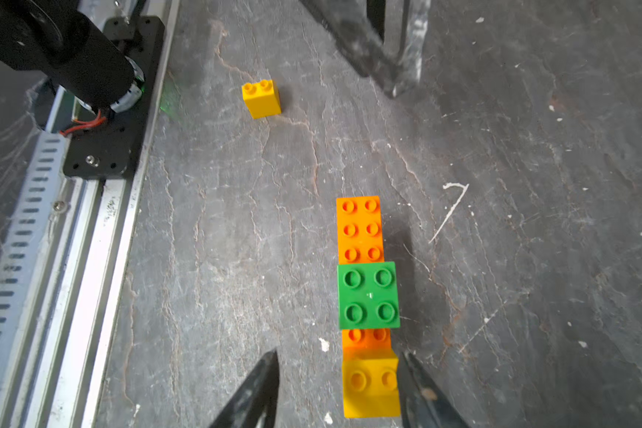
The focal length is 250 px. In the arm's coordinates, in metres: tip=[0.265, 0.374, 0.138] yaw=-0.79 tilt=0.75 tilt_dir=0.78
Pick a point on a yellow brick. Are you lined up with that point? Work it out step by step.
Yellow brick: at (370, 383)
Going straight down, the gripper lands at: (342, 339)
Offset right in the picture: about 0.014 m
Offset up in the picture: about -0.016 m
Picture right, in the arm's axes = (cos(yaw), sin(yaw)) = (cos(-0.79), sin(-0.79)) = (0.704, -0.710)
Picture up, in the arm's axes = (-sin(yaw), cos(yaw)) = (0.710, 0.704)
Move = offset right * picture right + offset up * picture up = 0.014 * (0.704, -0.710) + (-0.016) * (0.710, 0.704) = (-0.002, -0.021) m
Target = tip + move = (0.265, 0.374) + (-0.002, -0.021) = (0.263, 0.353) m
Distance to move = sqrt((-0.002)^2 + (-0.021)^2) = 0.021 m
Lined up (within 0.02 m)? 0.021 >= 0.02, so no
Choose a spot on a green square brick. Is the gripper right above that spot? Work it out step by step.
Green square brick: at (368, 295)
Going straight down, the gripper lands at: (342, 339)
Offset right in the picture: about 0.013 m
Offset up in the picture: about 0.024 m
Picture right, in the arm's axes = (cos(yaw), sin(yaw)) = (cos(-0.79), sin(-0.79)) = (0.704, -0.710)
Picture up, in the arm's axes = (-sin(yaw), cos(yaw)) = (0.710, 0.704)
Move = offset right * picture right + offset up * picture up = 0.013 * (0.704, -0.710) + 0.024 * (0.710, 0.704) = (0.026, 0.008) m
Target = tip + move = (0.265, 0.374) + (0.026, 0.008) = (0.291, 0.382) m
Distance to move = sqrt(0.026^2 + 0.008^2) = 0.027 m
Lined up (within 0.02 m)? 0.027 >= 0.02, so no
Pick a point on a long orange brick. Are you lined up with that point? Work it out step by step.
Long orange brick: at (359, 226)
Going straight down, the gripper lands at: (342, 339)
Offset right in the picture: about 0.011 m
Offset up in the picture: about 0.069 m
Picture right, in the arm's axes = (cos(yaw), sin(yaw)) = (cos(-0.79), sin(-0.79)) = (0.704, -0.710)
Picture up, in the arm's axes = (-sin(yaw), cos(yaw)) = (0.710, 0.704)
Move = offset right * picture right + offset up * picture up = 0.011 * (0.704, -0.710) + 0.069 * (0.710, 0.704) = (0.057, 0.041) m
Target = tip + move = (0.265, 0.374) + (0.057, 0.041) = (0.322, 0.415) m
Distance to move = sqrt(0.057^2 + 0.041^2) = 0.070 m
Lined up (within 0.02 m)? 0.070 >= 0.02, so no
